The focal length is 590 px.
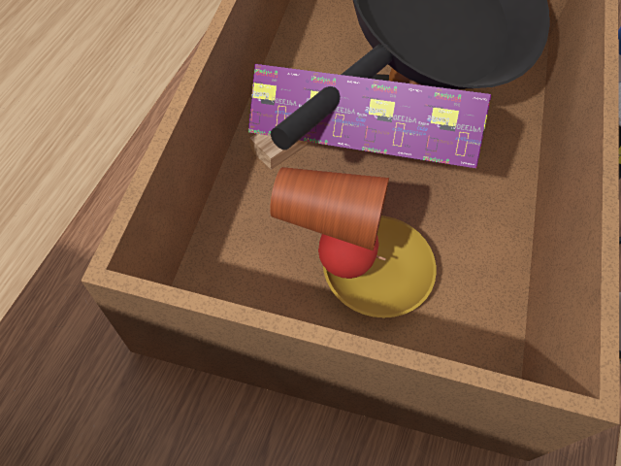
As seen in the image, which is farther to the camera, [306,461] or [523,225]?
[523,225]

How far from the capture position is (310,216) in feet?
1.734

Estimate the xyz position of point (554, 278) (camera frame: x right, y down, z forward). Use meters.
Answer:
(0.236, 0.044, 0.569)

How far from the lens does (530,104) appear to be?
0.773 meters

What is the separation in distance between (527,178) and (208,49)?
16.00 inches

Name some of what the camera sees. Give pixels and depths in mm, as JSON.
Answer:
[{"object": "cup", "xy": [331, 203], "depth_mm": 519}, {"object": "box", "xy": [376, 115], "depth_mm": 534}, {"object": "bowl", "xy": [391, 276], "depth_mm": 636}]

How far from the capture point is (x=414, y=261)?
2.097ft

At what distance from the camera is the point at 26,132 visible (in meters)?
1.701

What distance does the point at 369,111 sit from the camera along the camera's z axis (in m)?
0.535

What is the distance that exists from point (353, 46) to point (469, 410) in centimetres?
53.0

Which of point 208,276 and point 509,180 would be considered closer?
point 208,276

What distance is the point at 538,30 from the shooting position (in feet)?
2.166

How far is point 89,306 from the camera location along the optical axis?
2.004 feet

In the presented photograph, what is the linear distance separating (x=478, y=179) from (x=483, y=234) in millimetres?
77

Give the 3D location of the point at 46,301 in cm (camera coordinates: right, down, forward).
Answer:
(-27.5, 7.1, 61.1)

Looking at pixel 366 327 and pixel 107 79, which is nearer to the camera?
pixel 366 327

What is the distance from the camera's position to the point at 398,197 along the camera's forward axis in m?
0.692

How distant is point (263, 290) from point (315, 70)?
32.6cm
